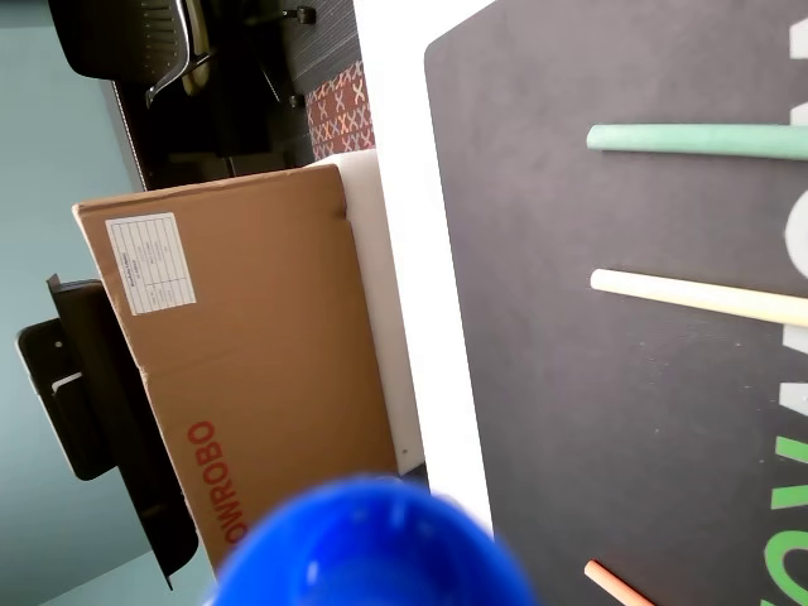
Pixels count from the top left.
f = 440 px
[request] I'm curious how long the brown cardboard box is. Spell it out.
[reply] Thirty-three centimetres.
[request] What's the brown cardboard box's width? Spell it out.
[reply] Twenty-two centimetres.
